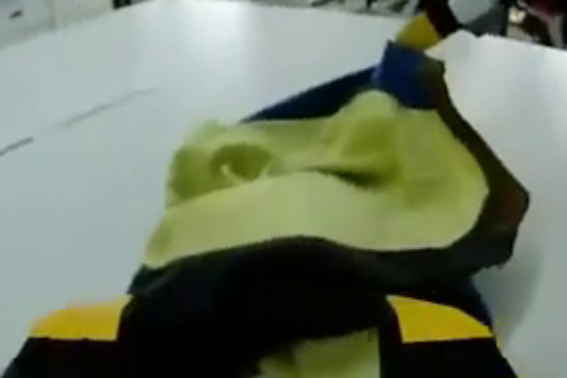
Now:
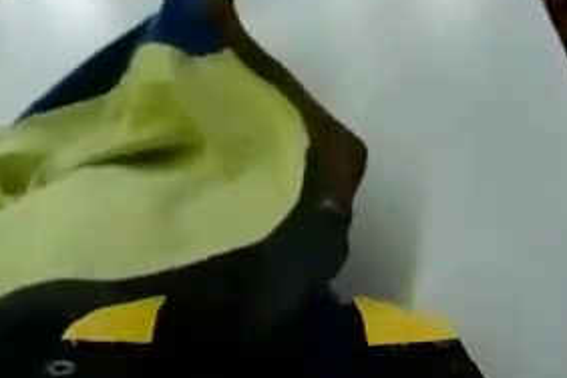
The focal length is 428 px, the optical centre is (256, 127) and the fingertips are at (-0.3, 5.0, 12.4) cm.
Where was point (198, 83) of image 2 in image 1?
[408, 129]
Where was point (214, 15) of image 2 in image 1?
[428, 80]
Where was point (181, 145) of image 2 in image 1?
[378, 175]
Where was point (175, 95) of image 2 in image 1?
[392, 134]
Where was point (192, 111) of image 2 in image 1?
[399, 150]
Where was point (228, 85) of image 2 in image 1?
[428, 137]
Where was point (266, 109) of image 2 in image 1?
[452, 162]
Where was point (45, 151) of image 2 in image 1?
[272, 151]
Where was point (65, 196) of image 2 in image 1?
[296, 187]
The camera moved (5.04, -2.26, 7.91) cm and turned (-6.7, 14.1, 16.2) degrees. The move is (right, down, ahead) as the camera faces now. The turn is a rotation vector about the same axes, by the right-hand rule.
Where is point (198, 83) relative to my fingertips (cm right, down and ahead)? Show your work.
Same point in image 1: (408, 129)
Lens distortion: too large to triangulate
Depth ≈ 20.7 cm
Right of the camera = (x − centre x) × depth ÷ focal length = (198 − 256) × 20.7 ÷ 428 = -2.8 cm
Down from the camera = (y − centre y) × depth ÷ focal length = (83 − 127) × 20.7 ÷ 428 = -2.1 cm
From the fingertips = (right, down, depth) − fingertips = (-2.8, -2.1, 20.7) − (-0.3, 5.0, 12.4) = (-2.5, -7.1, 8.3) cm
Between the fingers? no
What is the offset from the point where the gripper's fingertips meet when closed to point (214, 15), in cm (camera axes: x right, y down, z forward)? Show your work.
Same point in image 1: (428, 80)
Lens distortion: too large to triangulate
Depth ≈ 21.6 cm
Right of the camera ≈ -2.2 cm
Down from the camera ≈ -5.8 cm
From the fingertips = (right, down, depth) − fingertips = (-2.2, -5.8, 21.6) − (-0.3, 5.0, 12.4) = (-1.9, -10.8, 9.2) cm
Between the fingers? no
